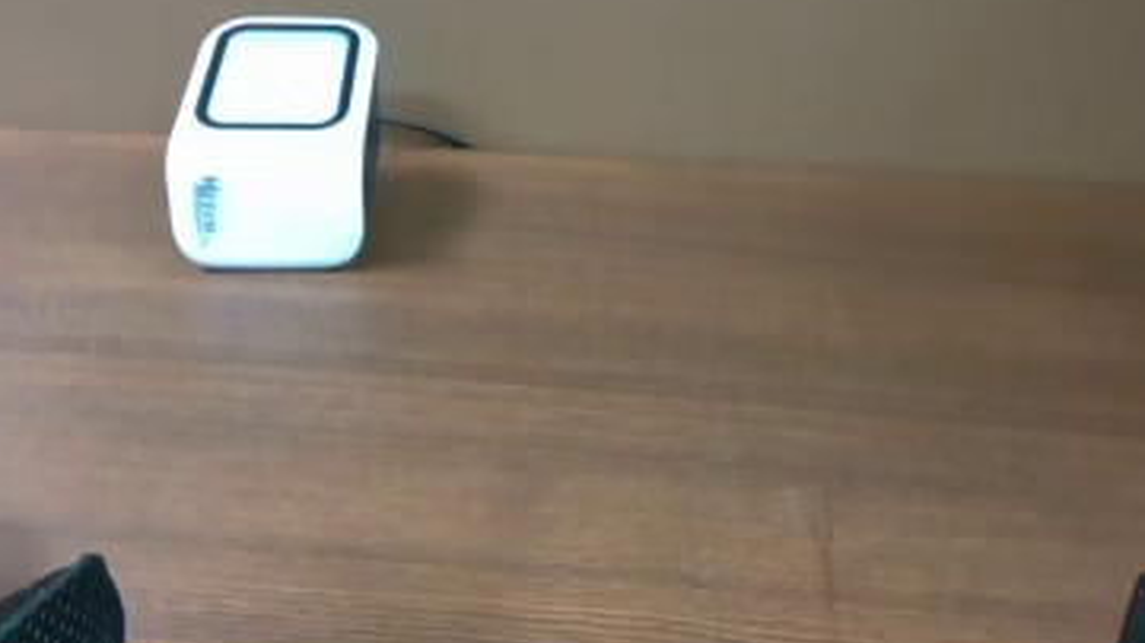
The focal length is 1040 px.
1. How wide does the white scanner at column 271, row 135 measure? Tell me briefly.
Best guess: 3.7in.
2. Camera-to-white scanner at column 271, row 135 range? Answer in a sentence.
I'd say 18.9in.
